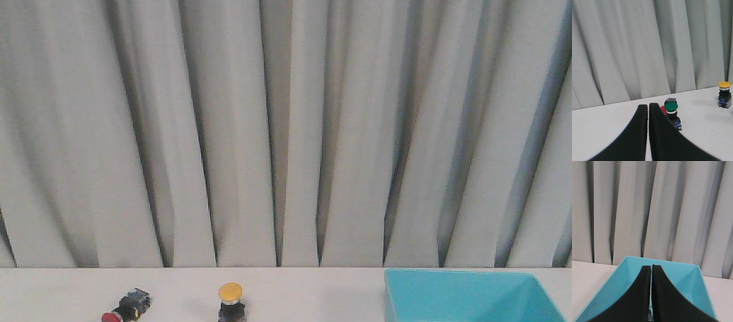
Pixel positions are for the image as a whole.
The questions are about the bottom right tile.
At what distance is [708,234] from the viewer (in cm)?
63.5

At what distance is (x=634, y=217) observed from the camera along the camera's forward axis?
0.620 m

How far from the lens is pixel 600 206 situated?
0.608 metres

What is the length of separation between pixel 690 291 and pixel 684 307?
50.9 centimetres

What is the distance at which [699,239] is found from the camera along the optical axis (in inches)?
25.28

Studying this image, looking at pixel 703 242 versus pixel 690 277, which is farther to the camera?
pixel 703 242

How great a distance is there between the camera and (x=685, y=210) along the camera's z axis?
600mm

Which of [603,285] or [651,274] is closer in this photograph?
[651,274]

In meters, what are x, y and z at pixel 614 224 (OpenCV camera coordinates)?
(-0.154, -0.069, 0.661)

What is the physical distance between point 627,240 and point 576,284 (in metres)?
0.237

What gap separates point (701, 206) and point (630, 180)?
0.266m

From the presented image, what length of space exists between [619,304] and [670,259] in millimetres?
644

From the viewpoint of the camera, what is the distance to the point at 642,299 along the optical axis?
73mm

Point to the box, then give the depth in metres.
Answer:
(692,275), 0.536 metres

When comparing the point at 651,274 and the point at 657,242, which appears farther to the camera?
the point at 657,242

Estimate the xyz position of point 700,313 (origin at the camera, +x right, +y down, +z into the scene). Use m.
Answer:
(0.018, 0.027, 0.062)

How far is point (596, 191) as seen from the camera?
1.942 feet

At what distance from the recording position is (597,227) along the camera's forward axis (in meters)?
0.642
